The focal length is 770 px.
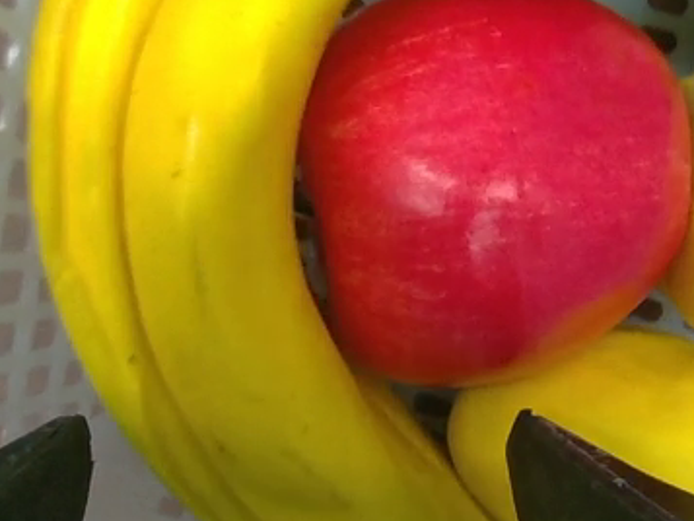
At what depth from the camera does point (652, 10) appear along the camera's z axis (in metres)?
0.198

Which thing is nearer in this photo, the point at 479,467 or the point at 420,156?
the point at 420,156

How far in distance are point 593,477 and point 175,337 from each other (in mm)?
71

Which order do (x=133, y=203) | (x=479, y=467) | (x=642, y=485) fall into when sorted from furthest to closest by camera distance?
(x=479, y=467) → (x=133, y=203) → (x=642, y=485)

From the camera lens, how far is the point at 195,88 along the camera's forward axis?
121mm

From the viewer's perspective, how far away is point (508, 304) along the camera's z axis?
0.451 ft

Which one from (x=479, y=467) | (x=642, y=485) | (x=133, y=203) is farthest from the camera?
(x=479, y=467)

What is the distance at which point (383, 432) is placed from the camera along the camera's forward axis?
154 millimetres

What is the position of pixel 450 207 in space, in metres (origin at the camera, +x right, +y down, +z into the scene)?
(0.017, -0.009, 0.133)

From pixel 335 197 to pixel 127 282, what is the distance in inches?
1.58

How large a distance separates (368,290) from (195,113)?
0.045 metres

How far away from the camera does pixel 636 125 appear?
0.140 meters

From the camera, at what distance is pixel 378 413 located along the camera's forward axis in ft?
0.519

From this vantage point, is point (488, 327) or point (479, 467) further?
point (479, 467)

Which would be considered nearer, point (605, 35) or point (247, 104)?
point (247, 104)

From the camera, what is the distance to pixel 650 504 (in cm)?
9.7

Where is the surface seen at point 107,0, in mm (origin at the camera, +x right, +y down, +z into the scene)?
(-39, -42, 126)

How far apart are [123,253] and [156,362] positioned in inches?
0.80

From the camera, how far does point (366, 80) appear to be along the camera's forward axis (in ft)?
0.455

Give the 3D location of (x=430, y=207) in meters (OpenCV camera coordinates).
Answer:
(0.014, -0.009, 0.134)

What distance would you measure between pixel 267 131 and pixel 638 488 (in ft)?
0.254

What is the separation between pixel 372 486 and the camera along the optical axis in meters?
0.147

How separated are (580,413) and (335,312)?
0.055 m
